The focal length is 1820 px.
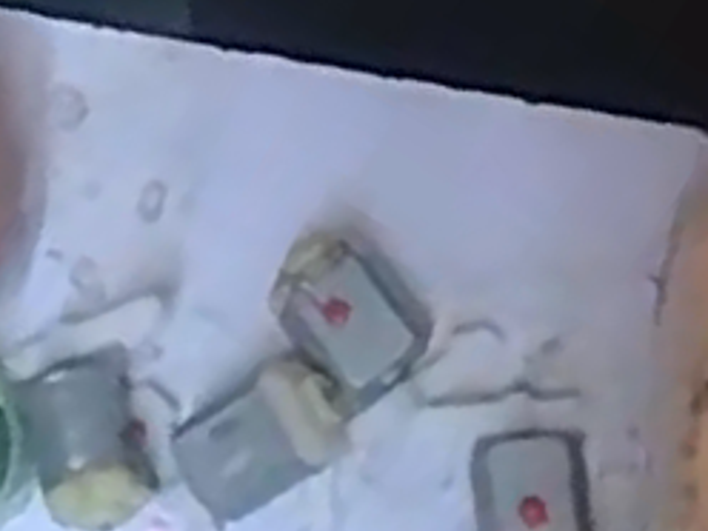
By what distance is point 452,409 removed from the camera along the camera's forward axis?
1.038 feet

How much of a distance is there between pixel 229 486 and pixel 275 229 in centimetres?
5.0

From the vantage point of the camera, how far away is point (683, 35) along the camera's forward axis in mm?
423

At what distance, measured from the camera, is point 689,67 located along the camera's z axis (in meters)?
0.424

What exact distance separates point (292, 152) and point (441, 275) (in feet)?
0.118

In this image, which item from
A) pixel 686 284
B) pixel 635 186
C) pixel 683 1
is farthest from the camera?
pixel 683 1

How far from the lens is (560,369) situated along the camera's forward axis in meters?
0.323

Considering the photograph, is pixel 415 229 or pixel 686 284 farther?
pixel 415 229

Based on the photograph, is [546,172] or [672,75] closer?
[546,172]

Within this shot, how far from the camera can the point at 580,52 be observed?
1.403 ft

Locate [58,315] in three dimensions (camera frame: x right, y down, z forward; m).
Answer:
(-0.053, 0.009, 0.332)

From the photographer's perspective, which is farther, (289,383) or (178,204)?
(178,204)

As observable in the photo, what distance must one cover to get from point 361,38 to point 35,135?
113mm

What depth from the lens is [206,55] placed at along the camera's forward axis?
34.4 cm

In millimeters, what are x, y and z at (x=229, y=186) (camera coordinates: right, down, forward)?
(-23, -14, 336)

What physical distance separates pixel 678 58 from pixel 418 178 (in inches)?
4.59

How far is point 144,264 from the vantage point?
0.334 metres

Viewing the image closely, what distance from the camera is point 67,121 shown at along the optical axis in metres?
0.344

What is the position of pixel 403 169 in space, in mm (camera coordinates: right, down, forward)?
(9, -18, 333)

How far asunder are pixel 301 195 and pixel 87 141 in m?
0.043

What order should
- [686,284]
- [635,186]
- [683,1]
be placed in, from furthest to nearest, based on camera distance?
[683,1]
[635,186]
[686,284]

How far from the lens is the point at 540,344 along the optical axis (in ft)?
1.067
